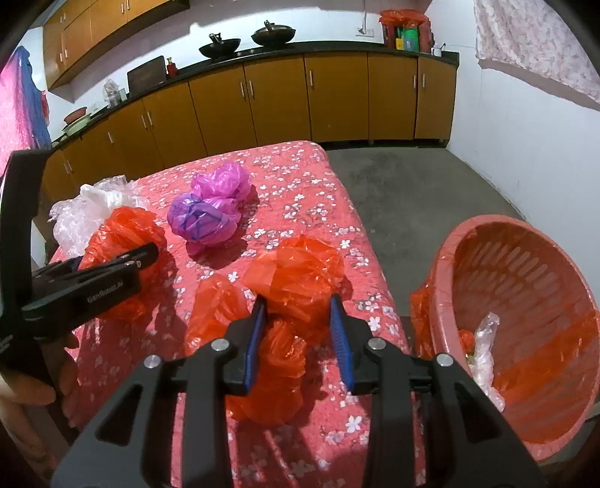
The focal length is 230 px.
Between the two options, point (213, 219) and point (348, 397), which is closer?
point (348, 397)

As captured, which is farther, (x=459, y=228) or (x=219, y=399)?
(x=459, y=228)

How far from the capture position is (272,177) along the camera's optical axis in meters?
0.299

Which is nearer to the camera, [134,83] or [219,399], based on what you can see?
[219,399]

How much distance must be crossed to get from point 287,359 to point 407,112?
1766 mm

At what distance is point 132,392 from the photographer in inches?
1.78

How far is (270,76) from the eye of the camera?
113.9cm

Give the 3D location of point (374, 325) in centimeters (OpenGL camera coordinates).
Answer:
(5.0, -5.3, -14.0)

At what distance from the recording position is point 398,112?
1324 mm

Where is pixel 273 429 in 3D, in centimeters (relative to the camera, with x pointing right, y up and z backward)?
(-1.4, -10.3, -9.8)

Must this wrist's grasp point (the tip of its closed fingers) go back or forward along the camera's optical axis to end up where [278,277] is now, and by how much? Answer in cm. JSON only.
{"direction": "back", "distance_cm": 2.5}

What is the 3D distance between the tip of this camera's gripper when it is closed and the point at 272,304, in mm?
33

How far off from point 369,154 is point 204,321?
1591 mm

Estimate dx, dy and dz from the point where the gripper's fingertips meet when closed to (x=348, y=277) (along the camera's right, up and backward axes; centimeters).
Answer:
(3.6, 1.2, -4.2)

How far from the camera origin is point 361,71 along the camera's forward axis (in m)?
1.124

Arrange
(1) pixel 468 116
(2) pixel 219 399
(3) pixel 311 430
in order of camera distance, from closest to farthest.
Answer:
(2) pixel 219 399 → (3) pixel 311 430 → (1) pixel 468 116

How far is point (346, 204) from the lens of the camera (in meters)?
0.244

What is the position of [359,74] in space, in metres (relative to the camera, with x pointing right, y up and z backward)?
(0.387, 1.090, -1.142)

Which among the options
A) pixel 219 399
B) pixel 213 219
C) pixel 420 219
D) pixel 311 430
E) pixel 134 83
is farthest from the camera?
pixel 134 83

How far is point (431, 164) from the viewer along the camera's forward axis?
1.316m

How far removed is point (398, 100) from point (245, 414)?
1749 millimetres

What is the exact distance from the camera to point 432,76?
3.573 feet

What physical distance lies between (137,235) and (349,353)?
18.8 centimetres

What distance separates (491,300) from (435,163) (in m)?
1.414

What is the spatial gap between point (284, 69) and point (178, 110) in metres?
0.746

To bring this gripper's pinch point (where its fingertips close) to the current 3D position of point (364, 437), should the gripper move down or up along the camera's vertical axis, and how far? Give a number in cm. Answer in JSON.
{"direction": "down", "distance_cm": 6.8}

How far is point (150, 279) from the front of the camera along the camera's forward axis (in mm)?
183
